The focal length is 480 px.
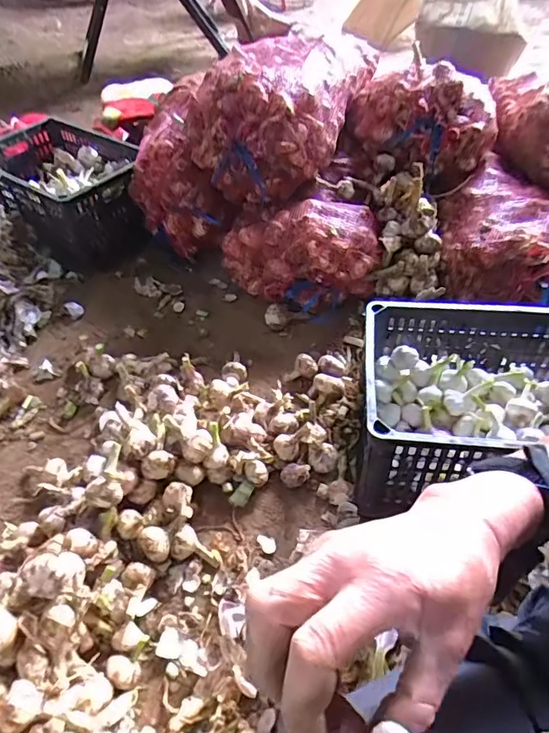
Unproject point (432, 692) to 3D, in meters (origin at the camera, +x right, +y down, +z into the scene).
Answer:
(0.074, 0.152, 0.222)

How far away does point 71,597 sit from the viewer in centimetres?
63.3

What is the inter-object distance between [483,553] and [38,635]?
58.1 centimetres

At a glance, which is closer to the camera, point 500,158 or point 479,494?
point 479,494

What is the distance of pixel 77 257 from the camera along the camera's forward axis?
122.8 cm

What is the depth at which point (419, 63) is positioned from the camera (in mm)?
1042

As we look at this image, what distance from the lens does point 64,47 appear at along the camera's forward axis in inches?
89.42

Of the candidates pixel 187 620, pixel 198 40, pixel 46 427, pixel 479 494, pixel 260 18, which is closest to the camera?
pixel 479 494

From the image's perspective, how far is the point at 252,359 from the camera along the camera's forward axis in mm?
1081

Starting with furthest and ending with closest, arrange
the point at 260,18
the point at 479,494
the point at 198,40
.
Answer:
the point at 198,40 > the point at 260,18 > the point at 479,494

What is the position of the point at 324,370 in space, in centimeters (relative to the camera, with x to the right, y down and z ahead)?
(10.4, 0.7, 99.1)

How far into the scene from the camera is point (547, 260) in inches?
40.05

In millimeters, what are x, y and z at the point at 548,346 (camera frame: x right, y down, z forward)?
(497, -36, 863)

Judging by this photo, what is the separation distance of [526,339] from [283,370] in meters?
0.478

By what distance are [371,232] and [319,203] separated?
5.15 inches

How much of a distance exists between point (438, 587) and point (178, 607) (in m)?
0.619

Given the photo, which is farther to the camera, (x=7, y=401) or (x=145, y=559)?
(x=7, y=401)

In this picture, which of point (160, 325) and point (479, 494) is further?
point (160, 325)

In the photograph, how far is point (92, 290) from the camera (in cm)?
119.6

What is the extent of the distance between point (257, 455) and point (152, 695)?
1.244ft

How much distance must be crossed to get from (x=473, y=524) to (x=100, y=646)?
638 mm

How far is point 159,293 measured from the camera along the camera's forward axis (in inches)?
46.93

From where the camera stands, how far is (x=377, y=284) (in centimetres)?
109.9
